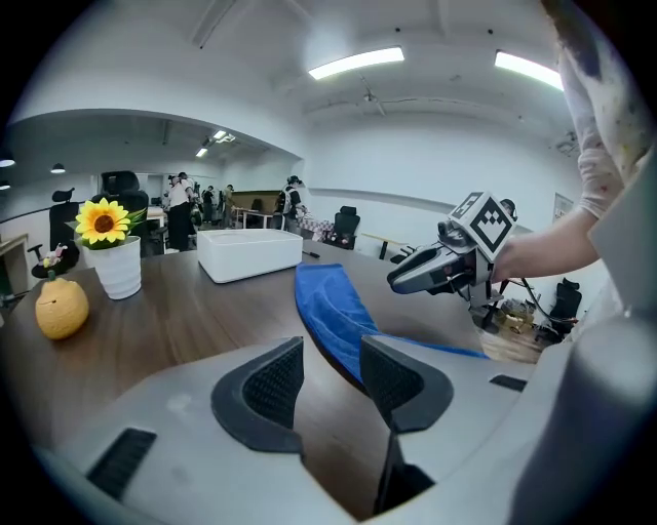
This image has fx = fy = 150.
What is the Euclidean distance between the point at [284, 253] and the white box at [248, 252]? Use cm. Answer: Straight line: 10.6 cm.
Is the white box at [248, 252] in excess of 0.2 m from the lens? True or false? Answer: True.
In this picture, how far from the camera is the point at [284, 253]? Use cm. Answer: Its depth is about 40.9 cm.
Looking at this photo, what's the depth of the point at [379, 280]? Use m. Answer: 0.453 m, roughly.
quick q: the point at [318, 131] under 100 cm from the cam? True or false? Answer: False.
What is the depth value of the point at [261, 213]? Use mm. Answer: Approximately 3589 mm.
